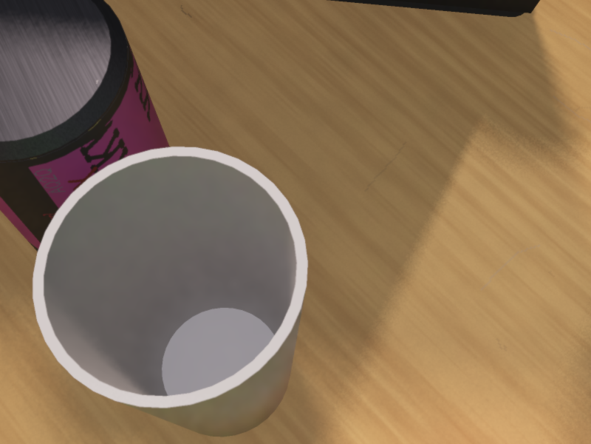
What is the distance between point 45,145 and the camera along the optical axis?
0.247m

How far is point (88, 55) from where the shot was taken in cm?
25.5

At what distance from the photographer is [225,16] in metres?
0.408

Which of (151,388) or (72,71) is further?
(151,388)

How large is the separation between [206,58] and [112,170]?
0.161m

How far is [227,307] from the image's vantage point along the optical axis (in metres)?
0.345

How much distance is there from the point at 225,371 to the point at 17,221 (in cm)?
9.8

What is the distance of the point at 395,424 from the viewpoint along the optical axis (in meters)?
0.328

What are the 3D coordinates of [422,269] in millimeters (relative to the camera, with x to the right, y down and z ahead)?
(52, 20, 352)

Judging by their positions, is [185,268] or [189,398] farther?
[185,268]

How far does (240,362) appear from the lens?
1.104 ft

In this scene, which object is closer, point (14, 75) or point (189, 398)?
point (189, 398)

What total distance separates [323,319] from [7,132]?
0.497 ft

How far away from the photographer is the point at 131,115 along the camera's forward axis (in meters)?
0.270

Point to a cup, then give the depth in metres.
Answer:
(176, 288), 0.320 metres

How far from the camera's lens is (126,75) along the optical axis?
259 millimetres

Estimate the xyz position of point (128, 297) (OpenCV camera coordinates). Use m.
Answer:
(-0.058, 0.026, 0.297)

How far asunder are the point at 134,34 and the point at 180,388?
17.3cm
